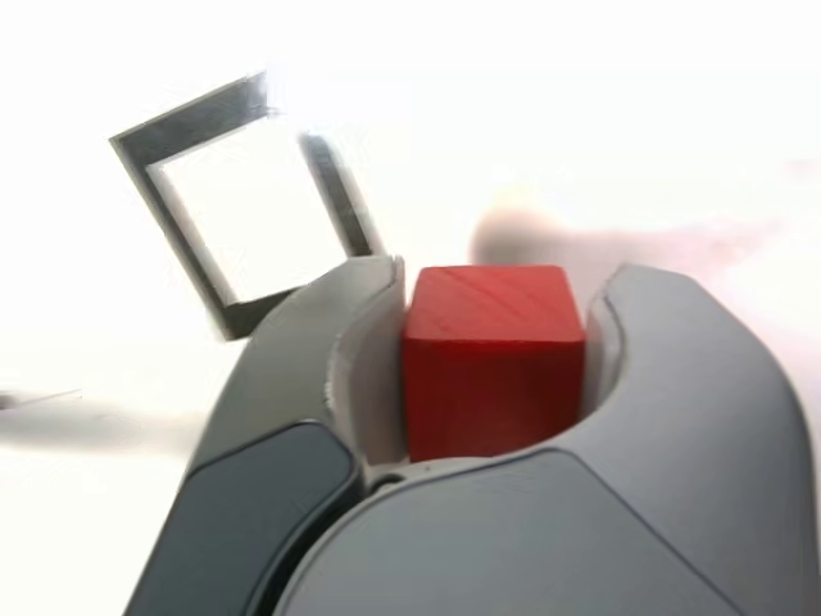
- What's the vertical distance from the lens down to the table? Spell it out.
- Twenty centimetres
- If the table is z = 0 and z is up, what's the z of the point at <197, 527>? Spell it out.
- Sixteen centimetres
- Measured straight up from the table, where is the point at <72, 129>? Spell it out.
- Zero centimetres
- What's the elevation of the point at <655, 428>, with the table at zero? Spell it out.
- Fifteen centimetres
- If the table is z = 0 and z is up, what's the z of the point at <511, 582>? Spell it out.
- Seventeen centimetres
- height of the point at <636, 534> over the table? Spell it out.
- Sixteen centimetres
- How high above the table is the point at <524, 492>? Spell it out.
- Sixteen centimetres
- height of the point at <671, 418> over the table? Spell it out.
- Fifteen centimetres
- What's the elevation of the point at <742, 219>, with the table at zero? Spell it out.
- Zero centimetres
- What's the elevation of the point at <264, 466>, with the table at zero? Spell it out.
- Fifteen centimetres
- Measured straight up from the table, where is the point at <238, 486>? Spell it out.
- Sixteen centimetres
